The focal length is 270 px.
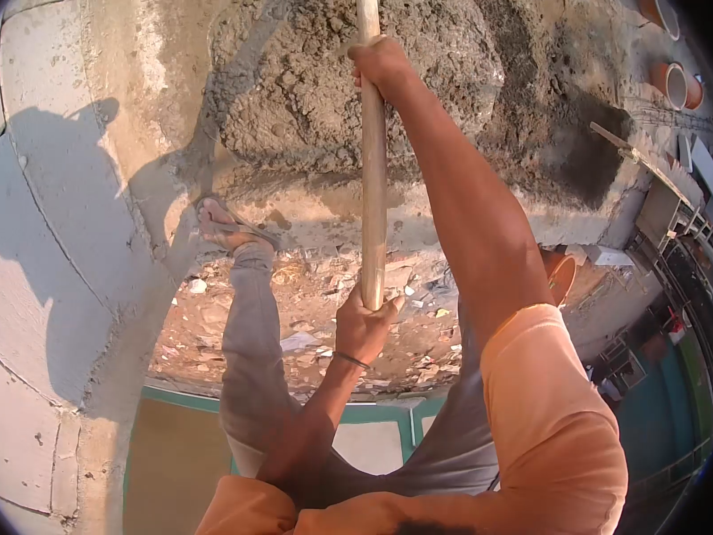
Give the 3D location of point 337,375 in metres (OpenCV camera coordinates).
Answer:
(-0.024, 0.142, 0.339)

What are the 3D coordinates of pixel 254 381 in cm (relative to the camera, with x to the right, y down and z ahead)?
(-17.9, 20.5, 43.3)

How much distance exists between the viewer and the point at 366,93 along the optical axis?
305mm

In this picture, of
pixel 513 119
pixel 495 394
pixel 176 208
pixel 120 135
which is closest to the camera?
pixel 495 394

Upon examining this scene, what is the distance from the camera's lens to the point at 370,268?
35.9 cm

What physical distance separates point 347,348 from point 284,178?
482 millimetres

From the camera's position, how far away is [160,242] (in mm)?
517

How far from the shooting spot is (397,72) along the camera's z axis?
25.3cm

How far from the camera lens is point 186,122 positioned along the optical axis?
459 mm

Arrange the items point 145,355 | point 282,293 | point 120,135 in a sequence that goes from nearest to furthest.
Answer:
point 120,135 < point 145,355 < point 282,293

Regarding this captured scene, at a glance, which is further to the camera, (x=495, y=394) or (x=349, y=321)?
(x=349, y=321)

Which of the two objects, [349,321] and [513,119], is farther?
[513,119]

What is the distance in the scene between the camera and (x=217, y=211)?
1.984 ft

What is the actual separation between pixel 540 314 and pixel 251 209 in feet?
2.125

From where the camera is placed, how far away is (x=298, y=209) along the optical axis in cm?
65.7

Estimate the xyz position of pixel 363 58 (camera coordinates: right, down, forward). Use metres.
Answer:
(0.014, -0.256, 0.265)

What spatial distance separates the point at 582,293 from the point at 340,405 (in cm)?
175.5

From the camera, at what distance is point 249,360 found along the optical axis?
1.511 feet

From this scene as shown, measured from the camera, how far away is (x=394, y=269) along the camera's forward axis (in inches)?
40.07

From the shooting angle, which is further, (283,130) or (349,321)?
(283,130)

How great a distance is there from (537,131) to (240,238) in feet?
3.254

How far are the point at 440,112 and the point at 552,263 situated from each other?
0.948 meters

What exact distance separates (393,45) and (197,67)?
0.487 meters
